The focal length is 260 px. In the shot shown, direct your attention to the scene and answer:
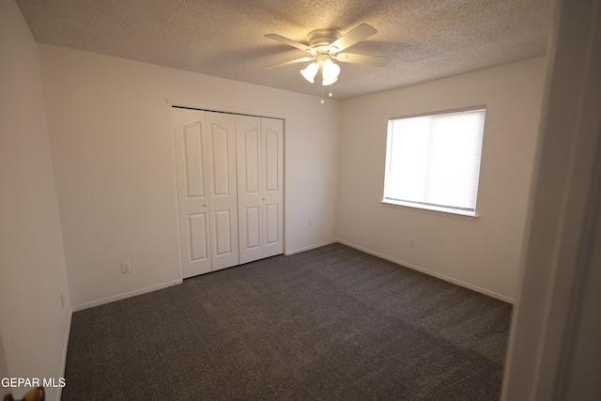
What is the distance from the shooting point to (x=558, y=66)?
0.35 m

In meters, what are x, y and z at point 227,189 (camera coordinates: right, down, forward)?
(-0.98, -0.15, 3.46)

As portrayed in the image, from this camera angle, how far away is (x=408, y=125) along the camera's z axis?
365 cm

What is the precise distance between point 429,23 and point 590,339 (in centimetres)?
219

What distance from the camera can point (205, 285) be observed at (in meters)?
3.13

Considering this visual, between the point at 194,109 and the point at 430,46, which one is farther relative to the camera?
the point at 194,109

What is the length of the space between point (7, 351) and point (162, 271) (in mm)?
2221

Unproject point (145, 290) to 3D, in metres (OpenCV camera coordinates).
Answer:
(-1.78, 1.03, 2.94)

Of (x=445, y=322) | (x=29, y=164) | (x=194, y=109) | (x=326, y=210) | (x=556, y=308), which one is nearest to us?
(x=556, y=308)

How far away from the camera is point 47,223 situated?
191cm

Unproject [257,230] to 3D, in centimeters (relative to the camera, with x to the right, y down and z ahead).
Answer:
(-64, 45, 383)

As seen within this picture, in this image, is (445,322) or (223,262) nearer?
(445,322)

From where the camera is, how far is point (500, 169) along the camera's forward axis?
2.76m

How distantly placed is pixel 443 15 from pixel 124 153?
3071 mm

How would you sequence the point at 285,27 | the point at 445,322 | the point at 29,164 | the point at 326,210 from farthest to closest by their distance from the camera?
the point at 326,210 → the point at 445,322 → the point at 285,27 → the point at 29,164

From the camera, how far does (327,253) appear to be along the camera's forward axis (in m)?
4.23

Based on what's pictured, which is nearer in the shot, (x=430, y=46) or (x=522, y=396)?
(x=522, y=396)

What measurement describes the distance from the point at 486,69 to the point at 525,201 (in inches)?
57.7

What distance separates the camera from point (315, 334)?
2281mm

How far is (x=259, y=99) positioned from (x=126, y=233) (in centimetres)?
232

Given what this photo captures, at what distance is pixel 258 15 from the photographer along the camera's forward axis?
1.81 meters

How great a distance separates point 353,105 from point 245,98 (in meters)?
1.80

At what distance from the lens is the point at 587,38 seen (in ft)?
1.05
